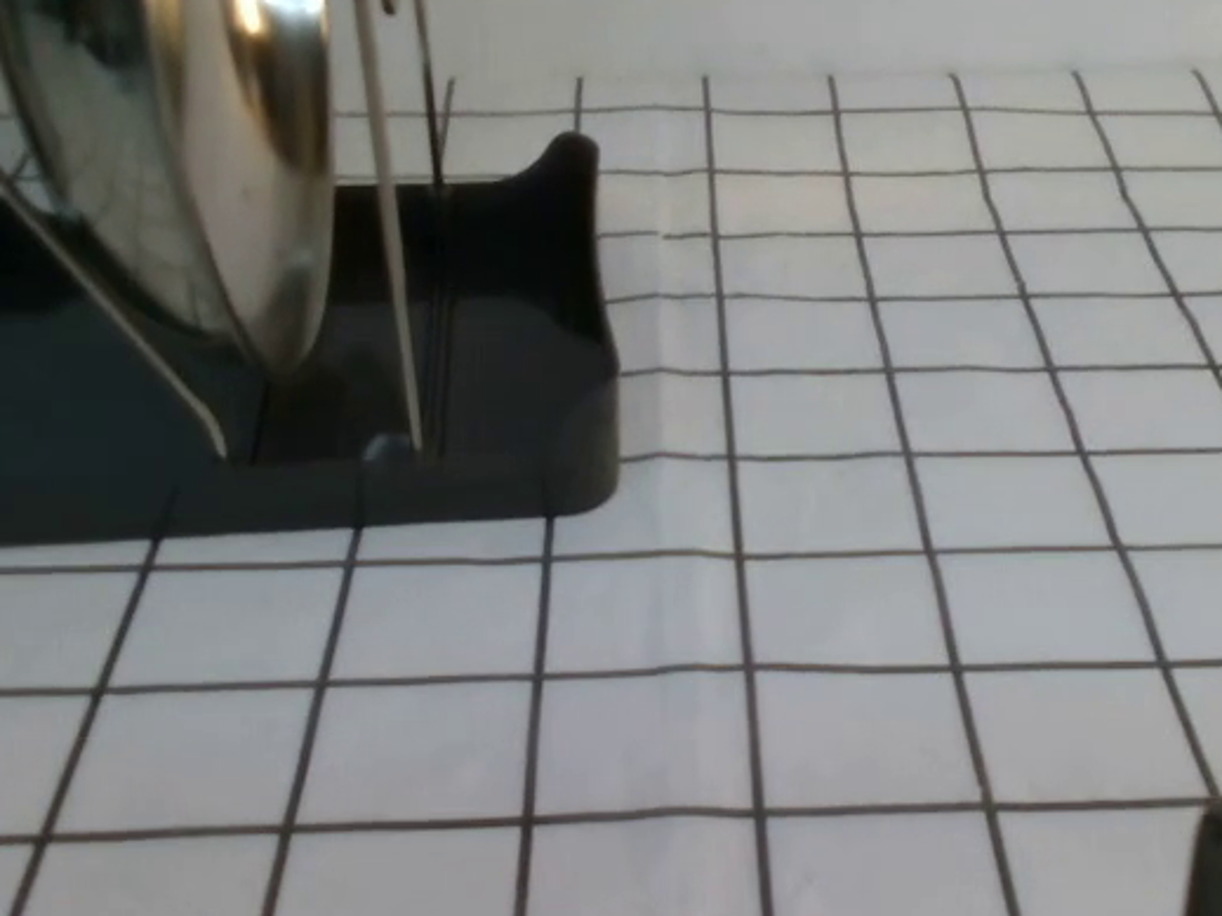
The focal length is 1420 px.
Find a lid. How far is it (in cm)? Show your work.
Pixel: (215, 121)
Endpoints: (34, 151), (333, 151)
Size in the image = 333 - 34 = 299 px
Actual size ≈ 6.7 cm
Distance from the camera = focal length * actual size / size in the image = 1420 * 6.7 / 299 = 31.8 cm
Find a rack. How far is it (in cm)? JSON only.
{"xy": [521, 380], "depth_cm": 41.4}
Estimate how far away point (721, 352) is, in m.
0.426
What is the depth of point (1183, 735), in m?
0.319
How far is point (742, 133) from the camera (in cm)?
52.8
